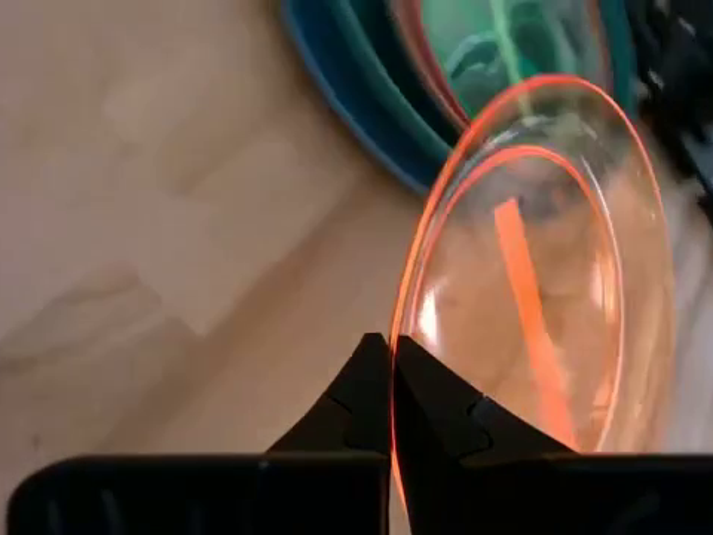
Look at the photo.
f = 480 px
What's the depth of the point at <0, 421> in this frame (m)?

0.148 meters

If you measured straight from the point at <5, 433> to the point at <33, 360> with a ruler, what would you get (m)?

0.023 meters

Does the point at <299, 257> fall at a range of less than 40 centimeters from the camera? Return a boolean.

true

